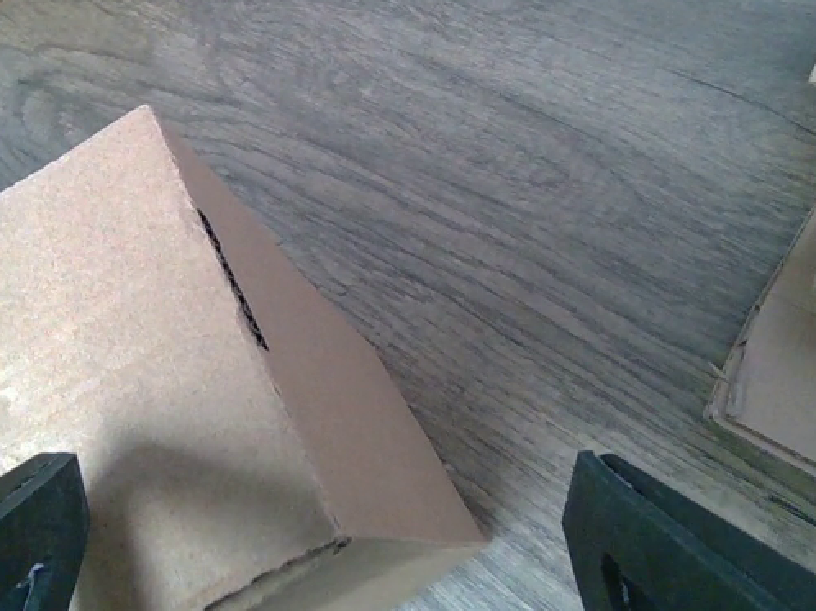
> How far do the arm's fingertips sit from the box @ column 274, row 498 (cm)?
1.2 cm
